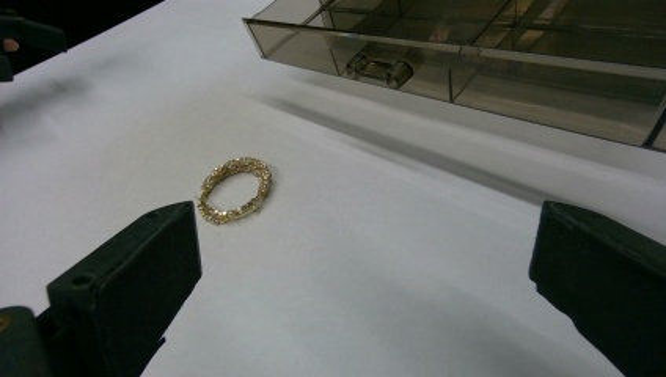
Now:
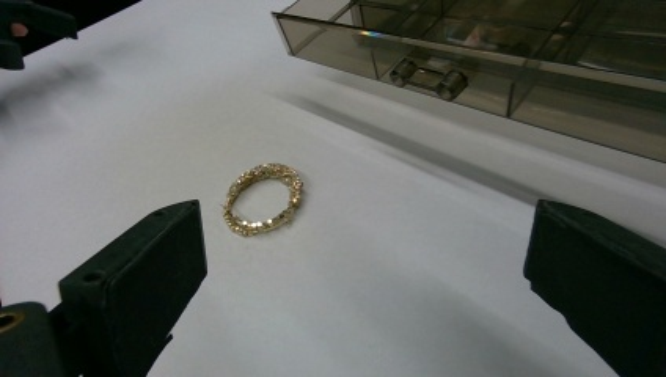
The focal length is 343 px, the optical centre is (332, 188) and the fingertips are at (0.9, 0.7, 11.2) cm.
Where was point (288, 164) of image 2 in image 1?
[258, 158]
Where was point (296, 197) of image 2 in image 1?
[264, 186]
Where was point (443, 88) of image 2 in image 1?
[390, 78]
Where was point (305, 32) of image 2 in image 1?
[277, 36]
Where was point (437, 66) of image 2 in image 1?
[386, 59]
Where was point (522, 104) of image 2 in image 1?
[465, 91]
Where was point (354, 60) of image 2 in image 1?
[317, 58]
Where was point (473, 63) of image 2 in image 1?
[418, 55]
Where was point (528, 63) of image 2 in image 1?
[463, 50]
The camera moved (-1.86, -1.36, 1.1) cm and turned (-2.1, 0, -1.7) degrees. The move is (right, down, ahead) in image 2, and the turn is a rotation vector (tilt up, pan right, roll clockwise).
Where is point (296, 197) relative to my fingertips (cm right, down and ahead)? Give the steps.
Match in image 1: (264, 186)
Lens distortion: small
Corrected for the turn = (264, 186) rotated by (2.1, 0, 1.7) degrees = (264, 171)
Disparity in x = 264 - 296 = -32 px
Pixels from centre = 264 - 332 = -68 px
Depth = (focal length * move right - pixels from centre * move ahead) / disparity = (343 * (-1.86) - (-68) * 1.1) / (-32) = (-637.98 - (-74.8)) / (-32) = -563.18 / (-32) = 17.6 cm
Right of the camera = (x - centre x) * depth / focal length = (296 - 332) * 17.6 / 343 = -1.8 cm
Down from the camera = (y - centre y) * depth / focal length = (197 - 188) * 17.6 / 343 = 0.5 cm
Offset = (right, down, depth) - fingertips = (-1.8, 0.5, 17.6) - (0.9, 0.7, 11.2) = (-2.7, -0.2, 6.4) cm
Between the fingers? no
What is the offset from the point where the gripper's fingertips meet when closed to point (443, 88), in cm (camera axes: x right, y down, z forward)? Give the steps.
Match in image 1: (390, 78)
Lens distortion: small
Corrected for the turn = (390, 78) rotated by (2.1, 0, 1.7) degrees = (394, 66)
Disparity in x = 394 - 443 = -49 px
Pixels from centre = 394 - 332 = 62 px
Depth = (focal length * move right - pixels from centre * move ahead) / disparity = (343 * (-1.86) - 62 * 1.1) / (-49) = (-637.98 - 68.2) / (-49) = -706.18 / (-49) = 14.4 cm
Right of the camera = (x - centre x) * depth / focal length = (443 - 332) * 14.4 / 343 = 4.7 cm
Down from the camera = (y - centre y) * depth / focal length = (88 - 188) * 14.4 / 343 = -4.2 cm
Offset = (right, down, depth) - fingertips = (4.7, -4.2, 14.4) - (0.9, 0.7, 11.2) = (3.8, -4.9, 3.2) cm
Between the fingers? no
